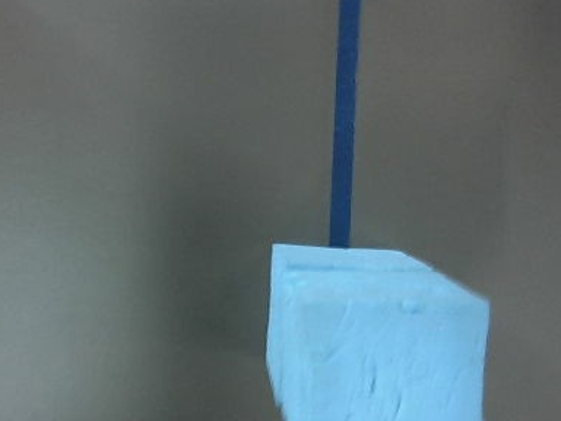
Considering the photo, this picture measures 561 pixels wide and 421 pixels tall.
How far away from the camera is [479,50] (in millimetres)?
317

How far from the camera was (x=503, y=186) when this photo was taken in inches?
12.76

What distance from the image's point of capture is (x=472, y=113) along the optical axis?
0.320 metres

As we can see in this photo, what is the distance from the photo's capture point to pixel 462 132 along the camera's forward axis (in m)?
0.320

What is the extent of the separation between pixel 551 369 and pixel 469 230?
80 millimetres

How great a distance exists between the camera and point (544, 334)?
1.090ft

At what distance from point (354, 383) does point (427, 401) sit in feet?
0.080

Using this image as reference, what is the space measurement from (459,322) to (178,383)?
0.155 meters

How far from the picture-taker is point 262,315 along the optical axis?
1.059 feet

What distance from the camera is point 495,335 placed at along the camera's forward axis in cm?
33.1

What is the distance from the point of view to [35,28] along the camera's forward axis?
11.94 inches

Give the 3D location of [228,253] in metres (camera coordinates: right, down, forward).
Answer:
(-0.025, 0.020, 0.319)

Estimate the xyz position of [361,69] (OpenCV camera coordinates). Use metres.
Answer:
(0.037, -0.064, 0.315)

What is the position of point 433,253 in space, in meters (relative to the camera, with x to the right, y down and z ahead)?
(0.072, 0.020, 0.325)

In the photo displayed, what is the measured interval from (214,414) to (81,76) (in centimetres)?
17.2

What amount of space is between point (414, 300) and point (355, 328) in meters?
0.021

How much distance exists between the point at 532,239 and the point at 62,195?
0.729 ft

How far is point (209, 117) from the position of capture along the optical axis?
312 millimetres
